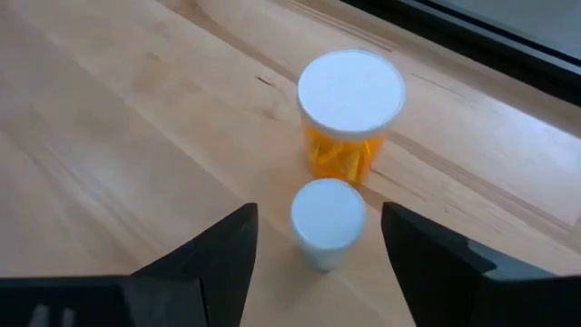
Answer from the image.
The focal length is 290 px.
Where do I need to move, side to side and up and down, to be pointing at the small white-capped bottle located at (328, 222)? Shift 0.1 cm right and 0.6 cm down.
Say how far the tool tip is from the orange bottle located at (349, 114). 4.0 cm from the fingertips.
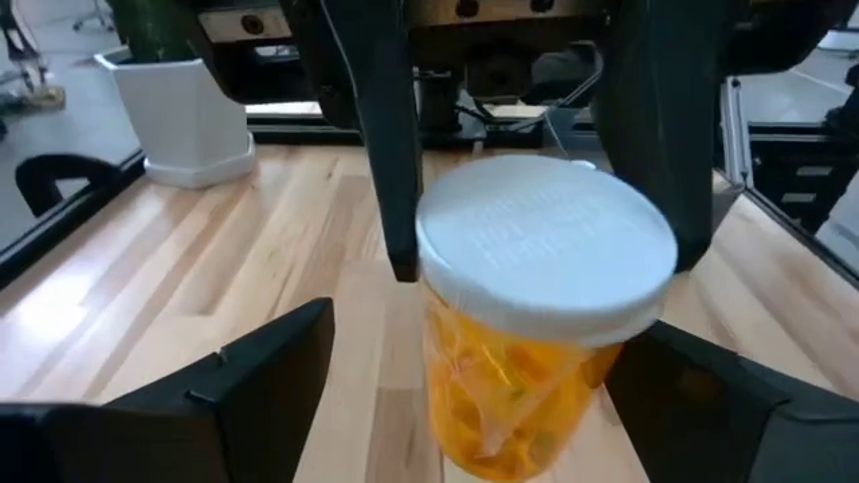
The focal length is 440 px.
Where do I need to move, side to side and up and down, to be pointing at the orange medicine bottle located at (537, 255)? Shift 0.6 cm right and 3.1 cm up.
